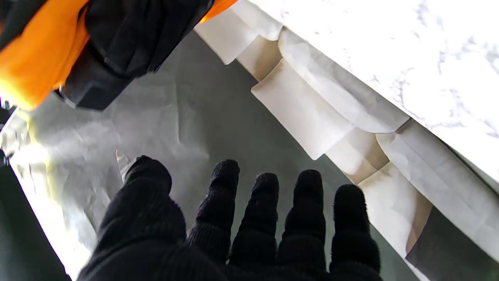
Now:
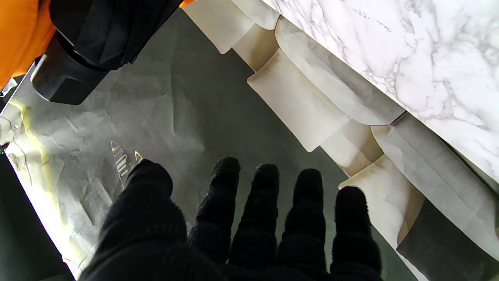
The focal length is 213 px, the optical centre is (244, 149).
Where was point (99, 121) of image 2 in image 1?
[104, 131]
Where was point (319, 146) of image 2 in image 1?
[324, 154]
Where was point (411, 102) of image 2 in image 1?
[417, 110]
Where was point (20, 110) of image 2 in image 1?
[26, 121]
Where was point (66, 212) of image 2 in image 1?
[70, 222]
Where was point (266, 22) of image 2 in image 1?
[270, 33]
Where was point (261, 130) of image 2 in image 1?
[265, 139]
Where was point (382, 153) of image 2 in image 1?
[387, 161]
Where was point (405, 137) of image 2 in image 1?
[410, 145]
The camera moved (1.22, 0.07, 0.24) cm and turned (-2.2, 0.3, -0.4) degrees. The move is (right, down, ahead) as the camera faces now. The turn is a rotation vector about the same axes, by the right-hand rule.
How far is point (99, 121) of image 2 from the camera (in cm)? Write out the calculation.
Same point in image 1: (104, 131)
Lens distortion: small
Without the rotation = (104, 131) rotated by (2.2, -0.3, 0.4) degrees = (102, 122)
Shift in x = 102 - 99 = 3 px, too small to triangulate
Depth by eye ≈ 80.7 cm
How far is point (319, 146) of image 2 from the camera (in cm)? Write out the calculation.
Same point in image 1: (324, 154)
Lens distortion: small
Without the rotation = (324, 154) rotated by (2.2, -0.3, 0.4) degrees = (323, 146)
Shift in x = 323 - 319 = 4 px, too small to triangulate
Depth by eye ≈ 62.8 cm
